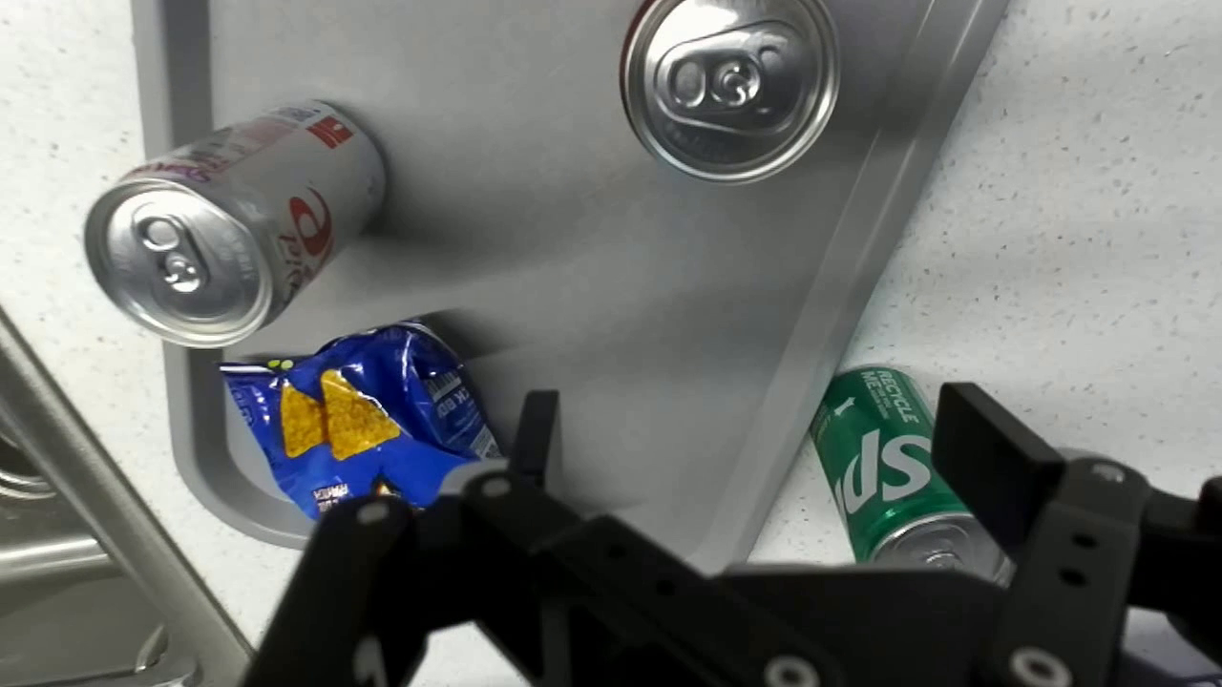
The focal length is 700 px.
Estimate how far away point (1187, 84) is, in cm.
27.2
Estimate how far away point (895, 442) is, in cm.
28.2
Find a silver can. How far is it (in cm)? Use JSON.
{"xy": [222, 222], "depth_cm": 19.8}
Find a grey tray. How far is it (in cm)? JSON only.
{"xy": [660, 292], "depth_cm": 32.0}
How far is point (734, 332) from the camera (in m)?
0.329
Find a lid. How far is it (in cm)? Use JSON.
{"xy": [179, 268], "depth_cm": 20.4}
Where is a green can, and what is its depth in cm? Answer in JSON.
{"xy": [910, 523], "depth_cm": 24.9}
